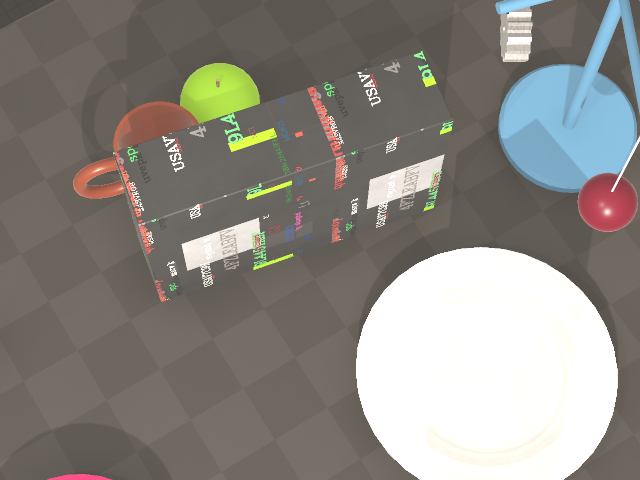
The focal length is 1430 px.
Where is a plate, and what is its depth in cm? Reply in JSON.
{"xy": [486, 369], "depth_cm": 106.5}
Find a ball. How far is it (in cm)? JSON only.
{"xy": [607, 202], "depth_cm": 97.4}
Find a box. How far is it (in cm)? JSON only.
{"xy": [287, 174], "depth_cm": 95.1}
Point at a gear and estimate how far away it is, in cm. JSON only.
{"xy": [516, 35], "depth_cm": 91.2}
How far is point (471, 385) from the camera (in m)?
1.060
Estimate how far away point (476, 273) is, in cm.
108.3
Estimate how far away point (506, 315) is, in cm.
108.0
